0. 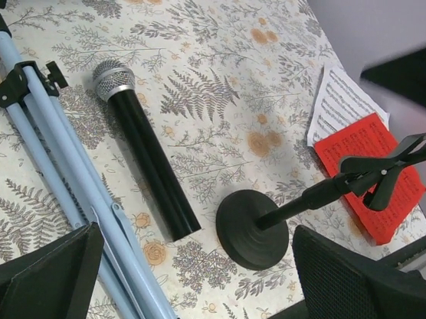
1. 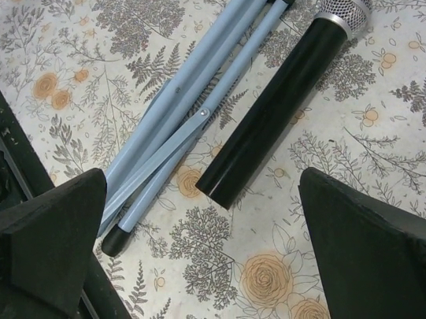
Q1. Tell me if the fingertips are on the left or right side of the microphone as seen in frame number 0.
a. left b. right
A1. b

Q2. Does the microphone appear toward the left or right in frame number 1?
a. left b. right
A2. b

